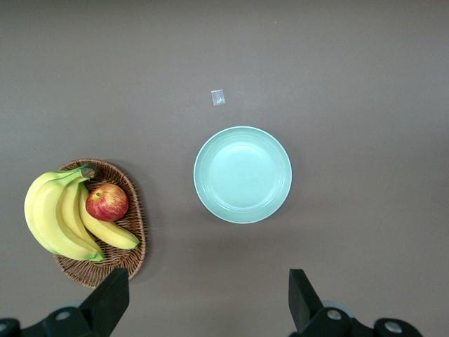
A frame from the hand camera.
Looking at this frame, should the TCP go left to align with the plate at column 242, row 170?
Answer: No.
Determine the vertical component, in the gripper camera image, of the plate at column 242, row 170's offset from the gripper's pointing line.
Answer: Up 2.9cm.
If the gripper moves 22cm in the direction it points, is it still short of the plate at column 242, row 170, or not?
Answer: Yes.
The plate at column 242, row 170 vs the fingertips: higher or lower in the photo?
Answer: Higher.
